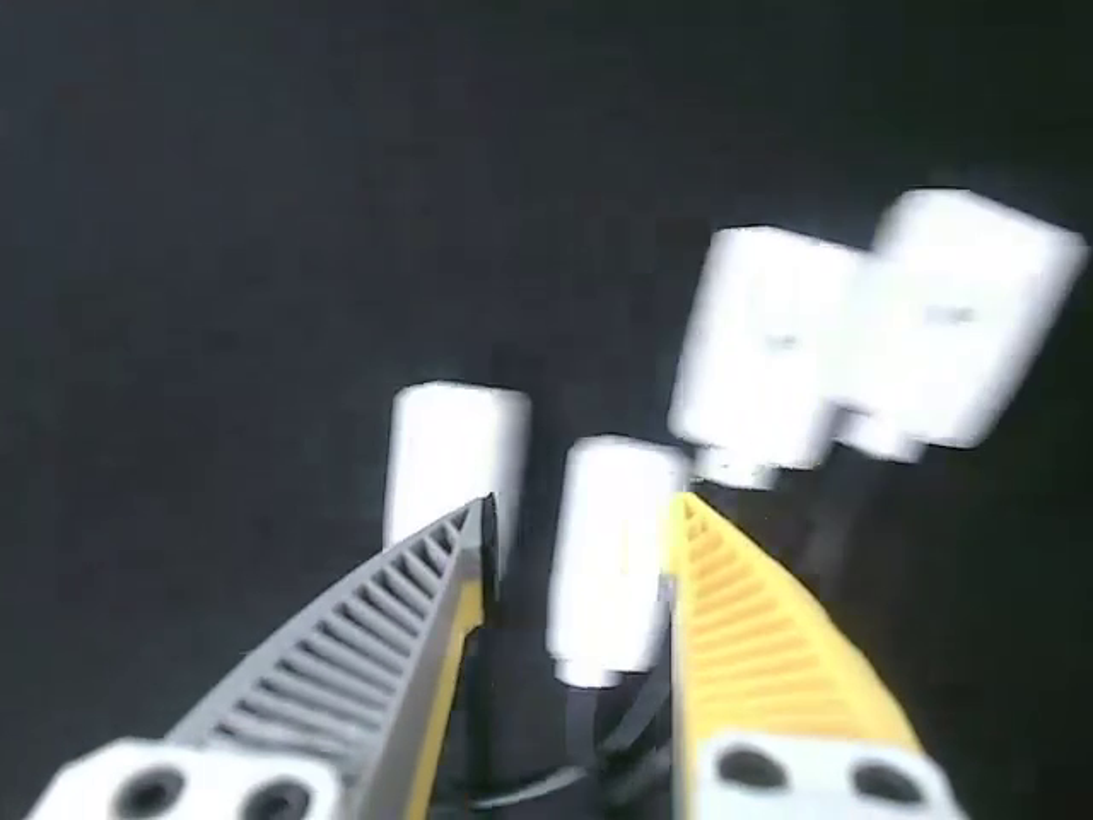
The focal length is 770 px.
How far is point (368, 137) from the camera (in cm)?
22.7
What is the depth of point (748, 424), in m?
0.189
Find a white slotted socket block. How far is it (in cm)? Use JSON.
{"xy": [965, 282], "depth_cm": 18.0}
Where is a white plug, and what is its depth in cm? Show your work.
Pixel: (748, 400)
Edges: (737, 485), (786, 230)
Span in the image = √((786 − 737)² + (485 − 230)²) = 260 px
Actual span ≈ 6.3 cm
Distance = focal length × actual span / span in the image = 770 × 6.3 / 260 = 18.7 cm
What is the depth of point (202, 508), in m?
0.234
